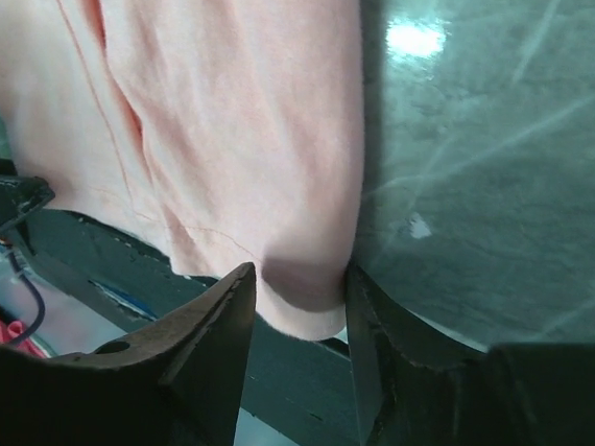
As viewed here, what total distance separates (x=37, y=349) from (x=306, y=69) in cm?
78.1

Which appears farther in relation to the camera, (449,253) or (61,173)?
(61,173)

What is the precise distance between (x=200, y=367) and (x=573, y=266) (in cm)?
9.2

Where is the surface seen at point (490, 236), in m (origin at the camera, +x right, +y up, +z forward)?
(0.052, -0.004, 0.109)

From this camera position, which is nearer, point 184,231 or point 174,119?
point 174,119

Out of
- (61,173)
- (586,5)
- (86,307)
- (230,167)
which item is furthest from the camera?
(86,307)

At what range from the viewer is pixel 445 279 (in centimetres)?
12.6

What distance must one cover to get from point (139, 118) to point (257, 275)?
2.96 inches

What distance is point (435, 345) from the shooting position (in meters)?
0.076

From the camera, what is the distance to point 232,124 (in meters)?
0.129

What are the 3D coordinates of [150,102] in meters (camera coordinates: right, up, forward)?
(-0.051, 0.042, 0.143)

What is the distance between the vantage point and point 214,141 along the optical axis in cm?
13.9

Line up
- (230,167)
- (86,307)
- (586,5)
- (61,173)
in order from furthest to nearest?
(86,307)
(61,173)
(230,167)
(586,5)

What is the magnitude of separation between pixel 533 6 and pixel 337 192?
62mm

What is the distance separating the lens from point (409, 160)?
0.363 ft

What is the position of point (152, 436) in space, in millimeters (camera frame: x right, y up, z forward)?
(-22, -33, 64)

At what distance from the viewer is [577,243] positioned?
96 millimetres

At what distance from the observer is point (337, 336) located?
179 millimetres

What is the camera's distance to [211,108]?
13.1 centimetres

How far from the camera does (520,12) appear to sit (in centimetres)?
7.8

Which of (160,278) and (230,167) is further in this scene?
(160,278)

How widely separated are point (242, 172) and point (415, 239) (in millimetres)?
60

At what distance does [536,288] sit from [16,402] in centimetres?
11.5
